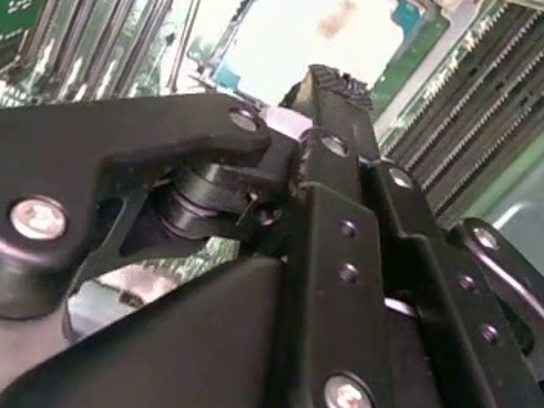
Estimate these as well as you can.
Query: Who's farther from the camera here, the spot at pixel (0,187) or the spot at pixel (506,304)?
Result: The spot at pixel (506,304)
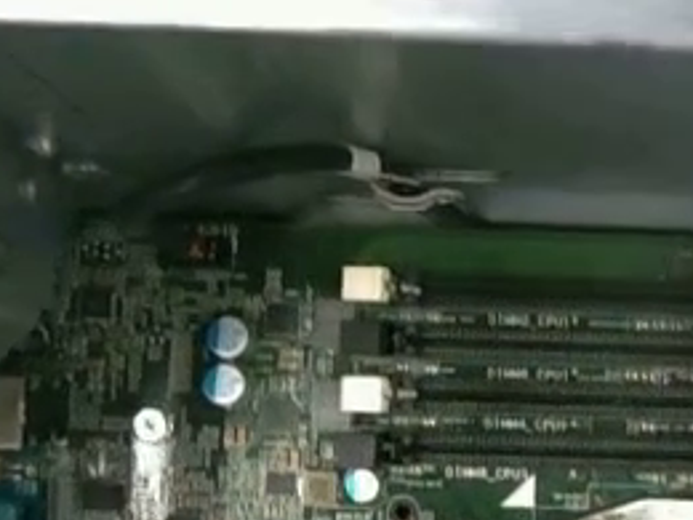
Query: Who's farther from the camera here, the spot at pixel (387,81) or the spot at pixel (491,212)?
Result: The spot at pixel (491,212)
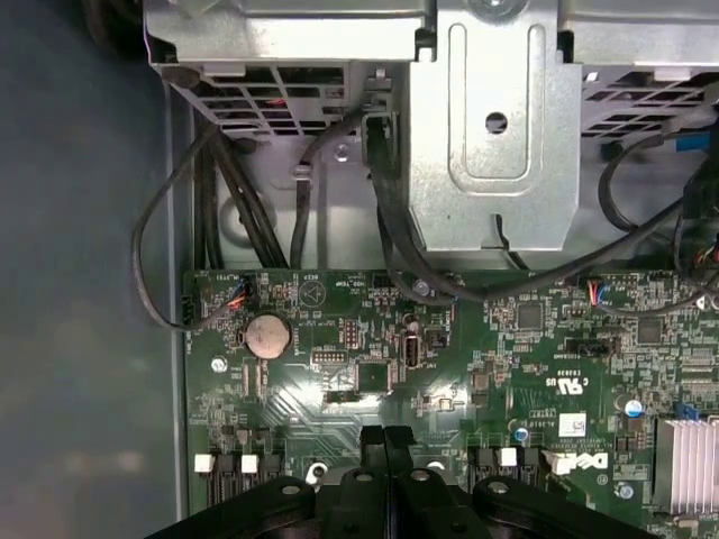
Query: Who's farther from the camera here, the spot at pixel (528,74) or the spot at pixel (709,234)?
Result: The spot at pixel (709,234)
